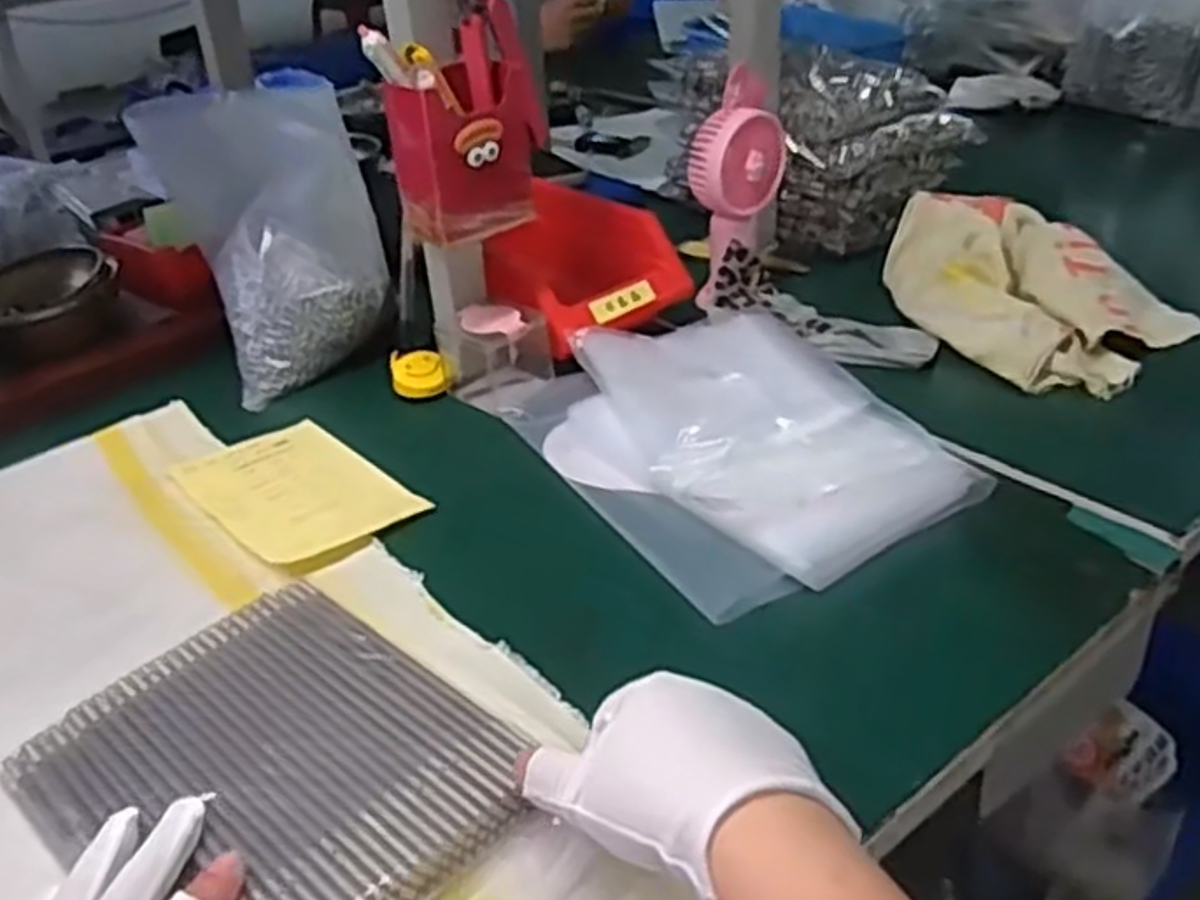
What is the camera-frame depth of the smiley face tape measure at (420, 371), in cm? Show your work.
Edges: (390, 375), (449, 375)
Physical span across the view ≈ 4.2 cm
Span in the image = 449 - 390 = 59 px
Focal length ≈ 1080 px
Depth = focal length · physical span / span in the image = 1080 · 4.2 / 59 = 76.9 cm
